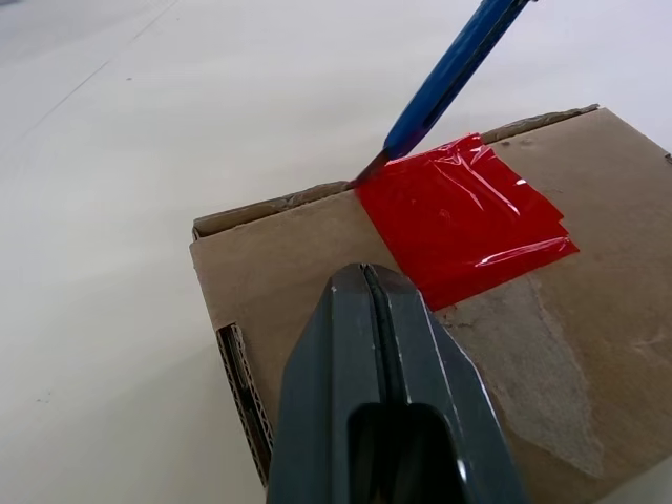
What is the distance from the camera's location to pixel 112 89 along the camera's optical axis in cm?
23.3

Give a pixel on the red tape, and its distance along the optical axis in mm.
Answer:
[463, 214], 117 mm

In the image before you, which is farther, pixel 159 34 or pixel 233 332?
pixel 159 34

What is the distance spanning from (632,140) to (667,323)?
0.070 meters

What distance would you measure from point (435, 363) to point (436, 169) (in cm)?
8.0

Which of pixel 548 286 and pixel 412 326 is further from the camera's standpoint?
pixel 548 286

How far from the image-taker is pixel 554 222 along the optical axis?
11.4 centimetres

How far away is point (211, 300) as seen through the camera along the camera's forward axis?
102 mm

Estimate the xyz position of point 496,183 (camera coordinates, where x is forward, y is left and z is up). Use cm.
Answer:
(12.4, -4.9, 2.1)

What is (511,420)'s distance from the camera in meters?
0.083

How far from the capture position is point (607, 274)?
0.105 m

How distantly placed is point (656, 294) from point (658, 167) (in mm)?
50

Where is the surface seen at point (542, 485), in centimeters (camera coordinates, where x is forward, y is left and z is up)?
(7.5, -3.8, -4.3)

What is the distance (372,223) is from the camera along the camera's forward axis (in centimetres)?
11.5

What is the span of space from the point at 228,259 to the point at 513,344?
0.073 metres

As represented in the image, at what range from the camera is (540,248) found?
0.357 feet

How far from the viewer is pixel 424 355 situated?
0.205 feet
